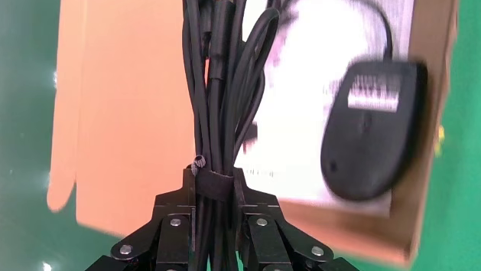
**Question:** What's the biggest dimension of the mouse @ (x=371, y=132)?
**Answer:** 10.3 cm

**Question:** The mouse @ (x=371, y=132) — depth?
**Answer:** 23.7 cm

